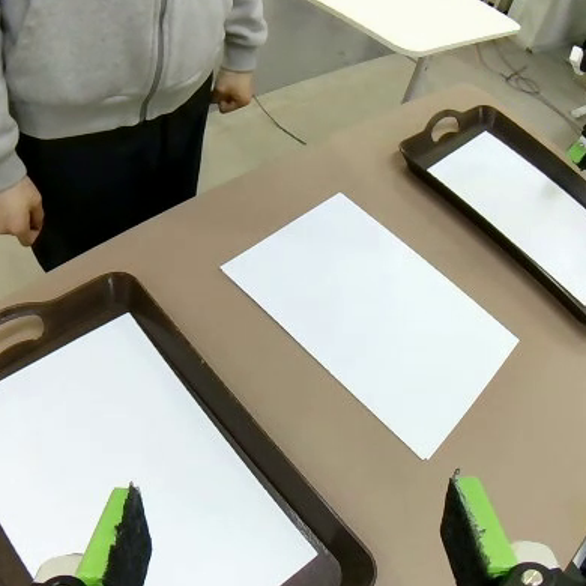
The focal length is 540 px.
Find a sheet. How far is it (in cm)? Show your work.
Pixel: (391, 328)
Edges: (286, 226), (472, 402)
Apparent size = √((472 - 286)² + (402 - 226)²) = 256 px
Real size ≈ 29.7 cm
Depth = focal length × real size / apparent size = 540 × 29.7 / 256 = 62.6 cm
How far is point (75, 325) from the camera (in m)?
0.515
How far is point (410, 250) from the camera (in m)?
0.659
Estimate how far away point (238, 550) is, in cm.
43.1
